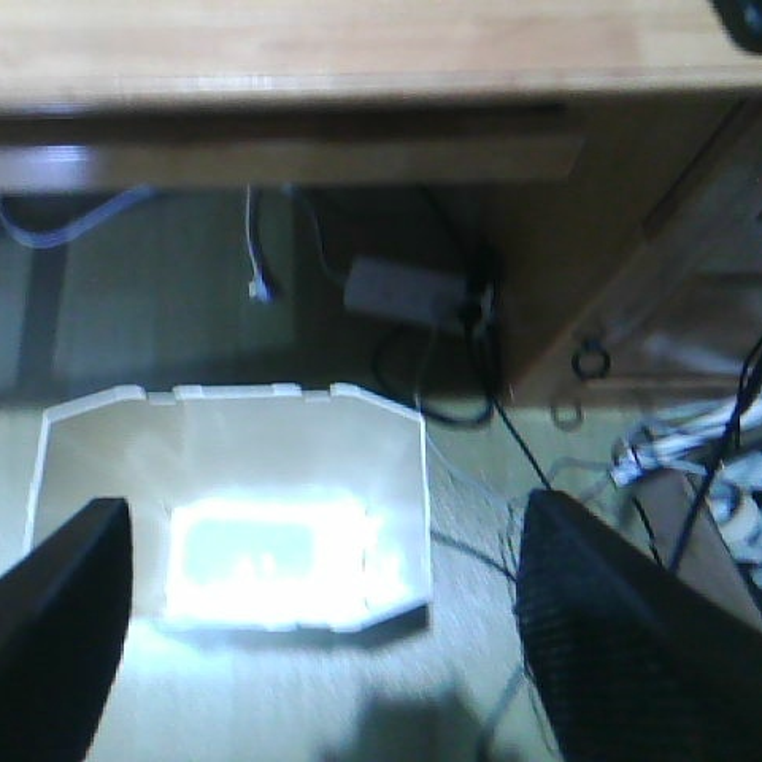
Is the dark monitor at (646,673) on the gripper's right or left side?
Right
